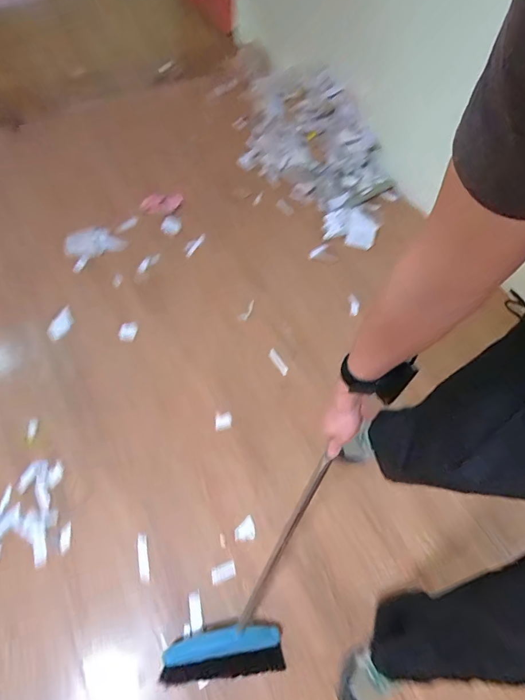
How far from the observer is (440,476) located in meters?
0.593

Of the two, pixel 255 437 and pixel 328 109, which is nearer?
pixel 255 437

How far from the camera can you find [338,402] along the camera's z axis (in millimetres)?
552

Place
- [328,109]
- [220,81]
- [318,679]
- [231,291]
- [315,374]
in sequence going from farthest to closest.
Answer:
[220,81] → [328,109] → [231,291] → [315,374] → [318,679]

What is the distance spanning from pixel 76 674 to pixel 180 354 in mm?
833

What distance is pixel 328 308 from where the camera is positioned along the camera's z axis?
1445mm

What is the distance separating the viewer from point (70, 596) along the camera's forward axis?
0.905 m

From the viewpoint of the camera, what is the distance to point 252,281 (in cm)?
151.4

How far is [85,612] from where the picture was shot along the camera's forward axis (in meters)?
0.897

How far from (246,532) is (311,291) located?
0.863 m

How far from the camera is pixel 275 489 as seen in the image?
3.520 ft

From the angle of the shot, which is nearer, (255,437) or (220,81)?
(255,437)

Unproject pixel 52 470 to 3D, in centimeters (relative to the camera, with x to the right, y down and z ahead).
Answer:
(-55.8, 32.1, 104.7)

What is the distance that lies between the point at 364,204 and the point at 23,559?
5.555 feet

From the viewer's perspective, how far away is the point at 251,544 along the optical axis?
100.8 cm

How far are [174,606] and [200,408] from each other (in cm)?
49.6

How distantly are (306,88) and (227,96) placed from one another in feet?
1.800

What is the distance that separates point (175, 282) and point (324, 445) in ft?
2.642

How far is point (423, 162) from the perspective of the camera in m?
1.931

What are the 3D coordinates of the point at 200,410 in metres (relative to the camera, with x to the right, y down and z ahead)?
(-0.183, 0.180, 1.168)

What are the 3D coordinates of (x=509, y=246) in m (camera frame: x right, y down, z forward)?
(0.185, -0.078, 0.298)

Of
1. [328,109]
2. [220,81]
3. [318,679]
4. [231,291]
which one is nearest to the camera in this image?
[318,679]

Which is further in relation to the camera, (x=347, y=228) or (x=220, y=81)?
(x=220, y=81)
